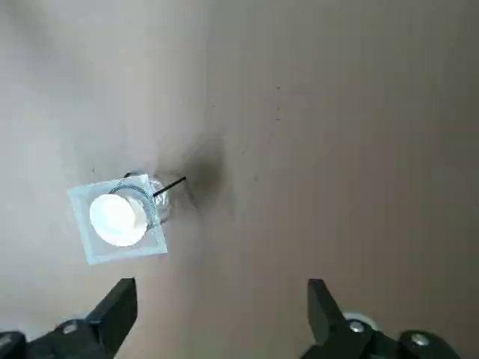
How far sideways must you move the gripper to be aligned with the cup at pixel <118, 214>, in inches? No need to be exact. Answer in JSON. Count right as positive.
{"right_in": -7}

